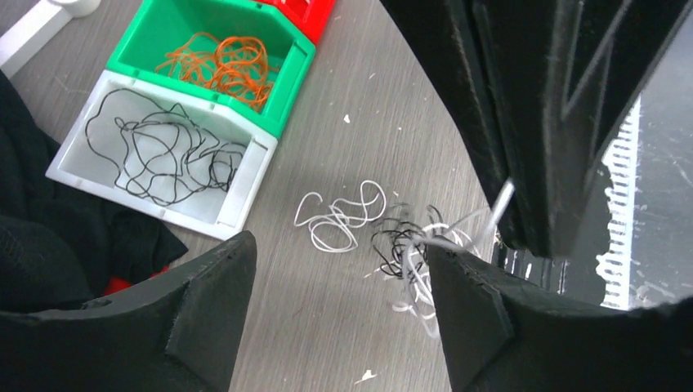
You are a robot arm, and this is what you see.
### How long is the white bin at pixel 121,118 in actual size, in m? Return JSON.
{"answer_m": 0.185}

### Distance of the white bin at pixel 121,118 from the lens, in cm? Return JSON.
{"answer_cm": 36.8}

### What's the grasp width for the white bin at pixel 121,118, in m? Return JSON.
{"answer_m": 0.119}

